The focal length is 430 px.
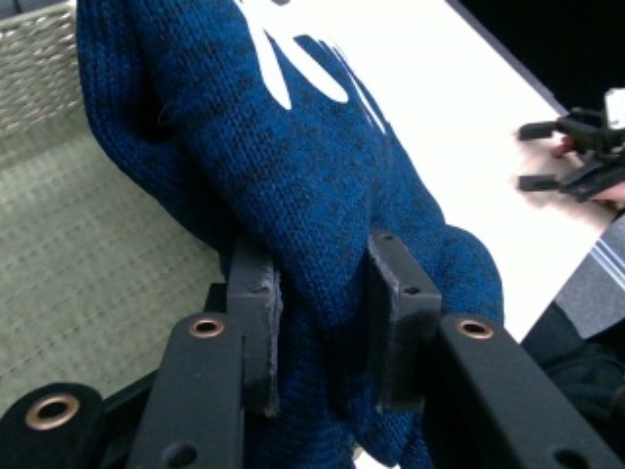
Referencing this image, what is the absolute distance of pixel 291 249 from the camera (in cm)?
8.7

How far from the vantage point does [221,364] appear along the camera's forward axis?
0.06 m

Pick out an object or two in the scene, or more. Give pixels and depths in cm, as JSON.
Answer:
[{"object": "blue sweater", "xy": [293, 167], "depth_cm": 8.7}]

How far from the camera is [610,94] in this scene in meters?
0.48

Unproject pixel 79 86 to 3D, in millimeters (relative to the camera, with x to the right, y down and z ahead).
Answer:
(-215, -136, 372)

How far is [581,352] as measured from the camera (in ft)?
2.01

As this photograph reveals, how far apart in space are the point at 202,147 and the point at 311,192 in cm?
2.4

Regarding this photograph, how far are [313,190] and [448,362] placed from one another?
0.04m

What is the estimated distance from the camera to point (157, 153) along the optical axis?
9.3 cm

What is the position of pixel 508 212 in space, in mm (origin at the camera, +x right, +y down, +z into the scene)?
(240, -28, 543)

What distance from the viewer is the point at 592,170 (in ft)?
1.69

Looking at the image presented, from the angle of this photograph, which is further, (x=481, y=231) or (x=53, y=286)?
(x=481, y=231)

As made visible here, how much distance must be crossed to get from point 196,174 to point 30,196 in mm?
340

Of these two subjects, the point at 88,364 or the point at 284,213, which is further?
the point at 88,364

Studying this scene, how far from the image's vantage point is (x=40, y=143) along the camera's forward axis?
1.221 feet

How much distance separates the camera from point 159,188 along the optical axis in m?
0.10

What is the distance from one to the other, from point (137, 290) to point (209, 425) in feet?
1.09

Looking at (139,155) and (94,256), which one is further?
(94,256)
